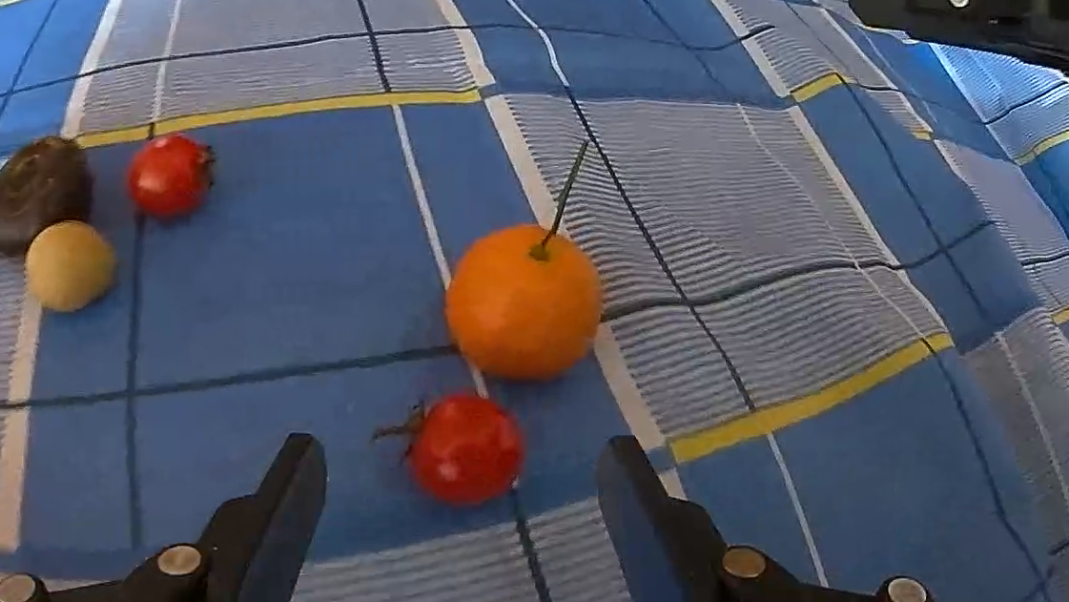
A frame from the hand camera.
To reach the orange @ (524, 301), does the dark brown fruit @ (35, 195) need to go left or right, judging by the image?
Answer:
Right.
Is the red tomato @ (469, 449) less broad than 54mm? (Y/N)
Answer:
Y.
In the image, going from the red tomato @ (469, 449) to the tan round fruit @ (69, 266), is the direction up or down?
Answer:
Up.
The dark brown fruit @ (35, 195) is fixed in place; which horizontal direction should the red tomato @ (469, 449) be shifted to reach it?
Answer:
Left.
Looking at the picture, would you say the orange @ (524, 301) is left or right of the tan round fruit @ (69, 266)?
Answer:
Right.
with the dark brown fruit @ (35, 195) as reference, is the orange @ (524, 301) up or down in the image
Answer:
Down.
